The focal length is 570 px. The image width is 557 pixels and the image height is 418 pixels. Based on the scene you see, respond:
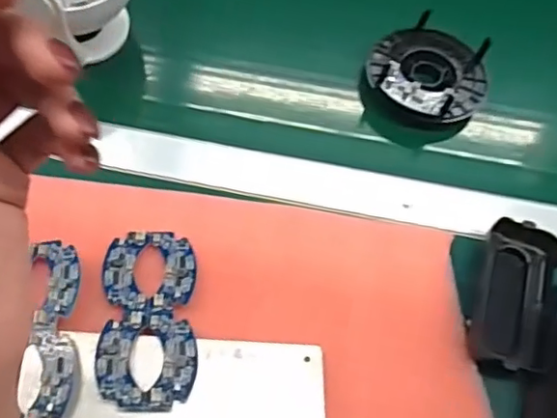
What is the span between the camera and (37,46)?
14.6 centimetres

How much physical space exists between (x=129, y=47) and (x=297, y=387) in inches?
13.83

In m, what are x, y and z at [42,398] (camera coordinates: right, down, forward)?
(-0.149, 0.120, 0.340)

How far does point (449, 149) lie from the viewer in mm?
535

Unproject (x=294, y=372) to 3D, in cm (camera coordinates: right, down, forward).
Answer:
(1.0, 10.9, 38.3)

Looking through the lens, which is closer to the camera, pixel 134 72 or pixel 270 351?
pixel 270 351

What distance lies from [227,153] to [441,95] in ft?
0.610

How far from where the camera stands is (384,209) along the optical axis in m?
0.472

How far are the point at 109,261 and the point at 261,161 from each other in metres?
0.150

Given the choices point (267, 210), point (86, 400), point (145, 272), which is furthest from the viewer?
point (267, 210)

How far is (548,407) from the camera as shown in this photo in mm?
403

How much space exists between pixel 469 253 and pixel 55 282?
30.6 centimetres

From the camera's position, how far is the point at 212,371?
374 millimetres

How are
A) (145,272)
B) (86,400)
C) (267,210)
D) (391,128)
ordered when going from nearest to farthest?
(86,400)
(145,272)
(267,210)
(391,128)

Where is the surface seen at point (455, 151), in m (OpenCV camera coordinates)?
(0.150, -0.049, 0.532)

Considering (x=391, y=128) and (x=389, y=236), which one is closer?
(x=389, y=236)

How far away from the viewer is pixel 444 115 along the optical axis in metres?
0.513

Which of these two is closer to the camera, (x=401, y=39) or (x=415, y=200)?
(x=415, y=200)

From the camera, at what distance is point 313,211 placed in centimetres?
46.2

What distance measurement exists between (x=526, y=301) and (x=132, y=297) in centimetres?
28.7

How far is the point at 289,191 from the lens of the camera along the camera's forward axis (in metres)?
0.464

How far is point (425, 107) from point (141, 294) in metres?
0.282

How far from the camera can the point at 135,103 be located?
565 mm
